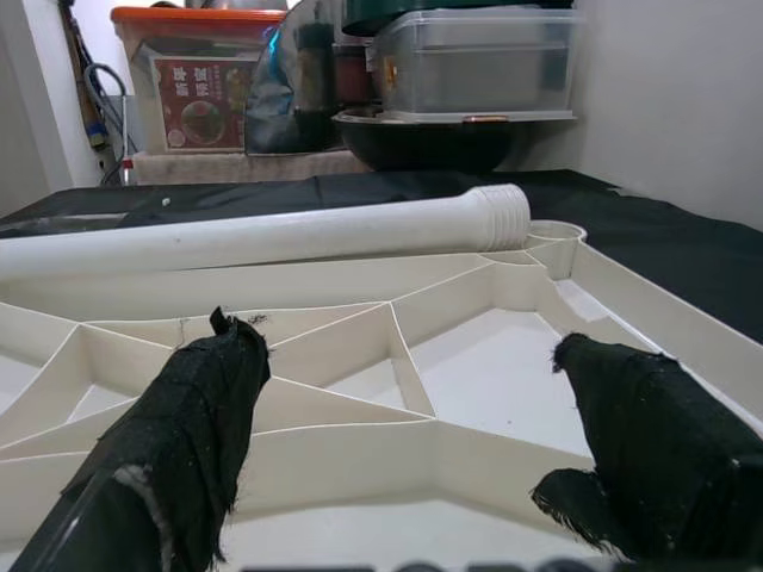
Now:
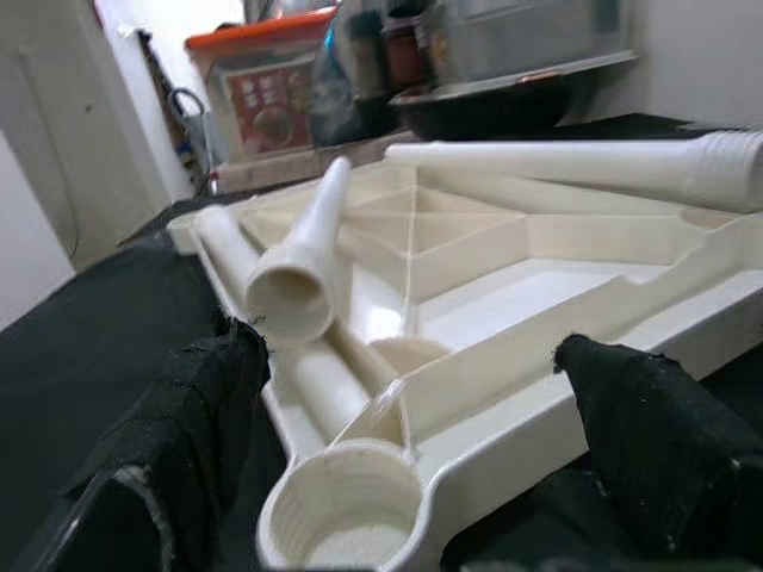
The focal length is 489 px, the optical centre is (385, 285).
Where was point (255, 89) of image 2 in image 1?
[188, 79]
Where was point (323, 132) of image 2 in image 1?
[257, 137]
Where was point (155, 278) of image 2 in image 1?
hidden
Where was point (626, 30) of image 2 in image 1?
[569, 91]
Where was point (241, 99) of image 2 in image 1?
[170, 86]
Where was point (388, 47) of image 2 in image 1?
[336, 62]
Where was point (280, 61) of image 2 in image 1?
[220, 54]
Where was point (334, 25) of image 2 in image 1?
[283, 30]
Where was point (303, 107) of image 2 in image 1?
[238, 107]
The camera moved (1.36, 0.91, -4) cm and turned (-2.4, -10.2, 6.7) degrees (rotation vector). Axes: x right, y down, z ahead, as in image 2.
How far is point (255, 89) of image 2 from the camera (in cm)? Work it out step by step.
Match in image 1: (188, 79)
Lens distortion: small
Without the rotation = (188, 79) rotated by (2.4, 10.2, -6.7) degrees = (258, 86)
Parallax in x = 258 - 255 = 3 px, too small to triangulate
Depth by eye ≈ 107.4 cm
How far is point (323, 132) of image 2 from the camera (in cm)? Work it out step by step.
Match in image 1: (257, 137)
Lens distortion: small
Without the rotation = (257, 137) rotated by (2.4, 10.2, -6.7) degrees = (329, 130)
Parallax in x = 329 - 323 = 6 px, too small to triangulate
Depth by eye ≈ 108.8 cm
